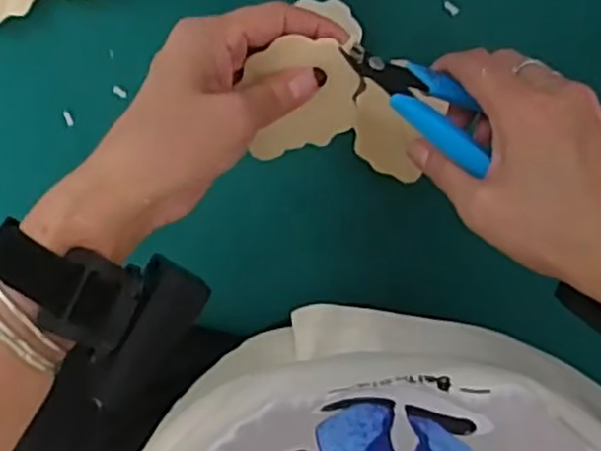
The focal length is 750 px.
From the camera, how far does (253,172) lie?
18.12 inches

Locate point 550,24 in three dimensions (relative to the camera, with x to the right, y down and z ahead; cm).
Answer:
(14.7, -12.0, 44.1)

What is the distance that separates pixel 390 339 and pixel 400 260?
0.087 m

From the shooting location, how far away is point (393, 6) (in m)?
0.443

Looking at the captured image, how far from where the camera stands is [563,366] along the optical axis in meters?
0.403

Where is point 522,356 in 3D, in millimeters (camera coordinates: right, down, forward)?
(115, 67, 395)

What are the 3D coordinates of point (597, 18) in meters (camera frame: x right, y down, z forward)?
(0.175, -0.123, 0.440)

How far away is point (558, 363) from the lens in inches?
15.80

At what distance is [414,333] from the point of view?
38.4 centimetres

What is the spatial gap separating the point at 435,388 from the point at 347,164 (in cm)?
20.2

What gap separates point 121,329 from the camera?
1.128 feet

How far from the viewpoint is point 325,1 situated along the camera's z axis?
43.6 cm

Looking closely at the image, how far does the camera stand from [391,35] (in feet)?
1.453

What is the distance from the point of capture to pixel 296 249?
0.473 m
